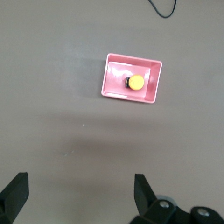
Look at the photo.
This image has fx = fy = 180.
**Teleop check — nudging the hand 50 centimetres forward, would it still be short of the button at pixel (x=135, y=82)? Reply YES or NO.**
NO

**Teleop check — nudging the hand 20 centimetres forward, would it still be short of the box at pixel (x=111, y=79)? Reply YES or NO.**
YES

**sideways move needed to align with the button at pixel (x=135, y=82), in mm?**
115 right

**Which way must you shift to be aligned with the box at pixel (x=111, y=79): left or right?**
right

